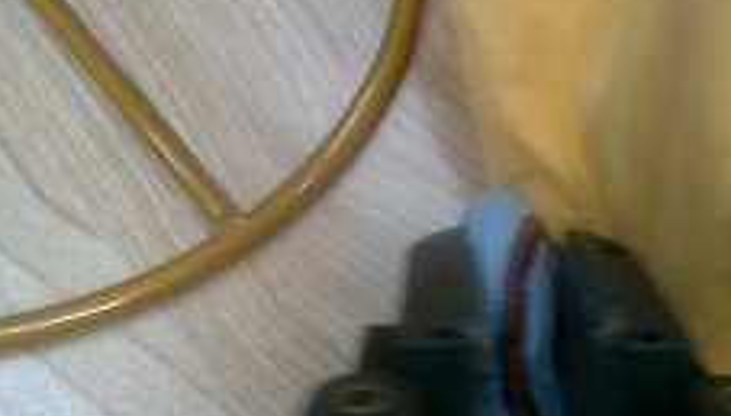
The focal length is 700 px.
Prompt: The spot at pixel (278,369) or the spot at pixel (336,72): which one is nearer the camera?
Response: the spot at pixel (278,369)

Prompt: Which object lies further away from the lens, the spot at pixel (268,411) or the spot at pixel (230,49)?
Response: the spot at pixel (230,49)

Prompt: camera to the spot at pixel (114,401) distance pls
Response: 4.3 inches

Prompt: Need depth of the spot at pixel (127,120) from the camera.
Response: 5.1 inches

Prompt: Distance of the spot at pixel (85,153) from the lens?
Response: 5.0 inches

